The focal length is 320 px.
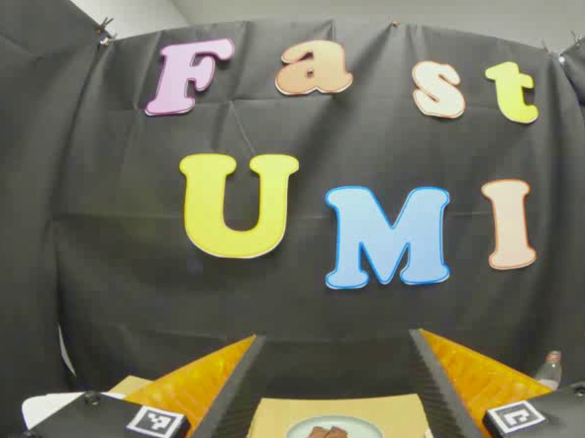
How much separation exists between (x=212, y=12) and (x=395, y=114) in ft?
7.564

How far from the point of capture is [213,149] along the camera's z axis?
0.905 m

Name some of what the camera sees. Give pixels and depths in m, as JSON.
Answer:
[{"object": "small bottle", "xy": [549, 369], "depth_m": 0.401}]

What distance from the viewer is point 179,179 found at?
2.943ft

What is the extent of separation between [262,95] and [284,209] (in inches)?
16.20

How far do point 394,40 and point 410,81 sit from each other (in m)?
0.195

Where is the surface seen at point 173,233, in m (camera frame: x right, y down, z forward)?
(-0.350, 0.052, 0.882)

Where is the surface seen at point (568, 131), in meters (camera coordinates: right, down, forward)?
(0.754, -0.265, 0.589)

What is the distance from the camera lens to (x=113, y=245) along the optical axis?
879mm

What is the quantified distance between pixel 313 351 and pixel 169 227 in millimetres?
579

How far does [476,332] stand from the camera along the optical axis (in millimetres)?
742

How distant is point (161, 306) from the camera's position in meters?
0.864

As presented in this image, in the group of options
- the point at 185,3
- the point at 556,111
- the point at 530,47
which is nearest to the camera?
the point at 556,111

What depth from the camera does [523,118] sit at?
803 mm

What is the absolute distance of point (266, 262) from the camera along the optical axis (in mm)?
865

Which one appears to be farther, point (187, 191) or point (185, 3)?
point (185, 3)

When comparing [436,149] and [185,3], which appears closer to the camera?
[436,149]

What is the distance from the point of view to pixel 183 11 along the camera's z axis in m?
2.069
